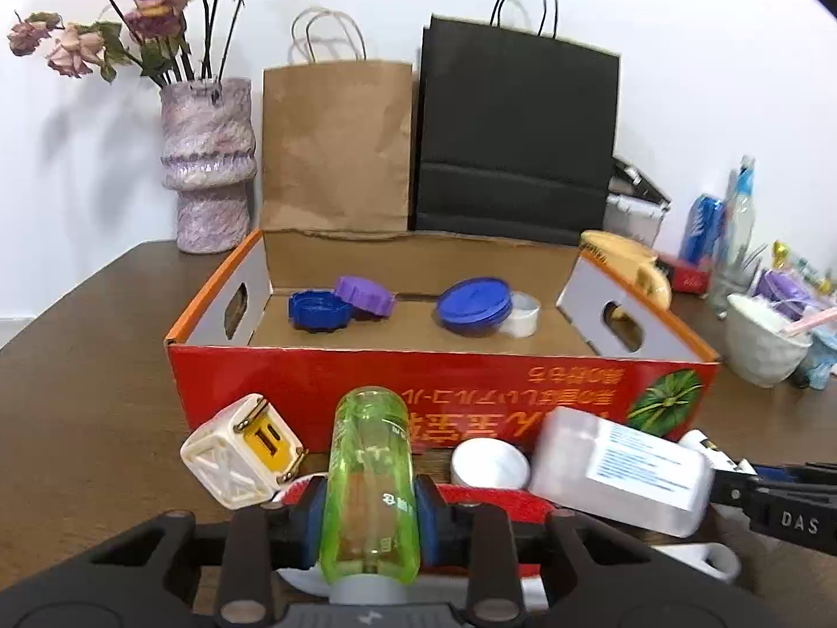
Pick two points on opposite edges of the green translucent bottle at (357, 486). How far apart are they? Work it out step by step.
Actual span ≈ 2.8 cm
Endpoints: (327, 487), (412, 486)
Span in the image = √((412 - 327)² + (487 - 486)²) = 85 px
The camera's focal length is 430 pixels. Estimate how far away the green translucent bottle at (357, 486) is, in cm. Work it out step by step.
Depth = focal length × actual span / span in the image = 430 × 2.8 / 85 = 14.2 cm
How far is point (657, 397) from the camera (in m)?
0.223
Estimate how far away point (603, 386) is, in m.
0.216
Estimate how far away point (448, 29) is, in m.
0.381
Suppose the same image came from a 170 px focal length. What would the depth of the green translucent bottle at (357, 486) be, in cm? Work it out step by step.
Depth = focal length × actual span / span in the image = 170 × 2.8 / 85 = 5.6 cm
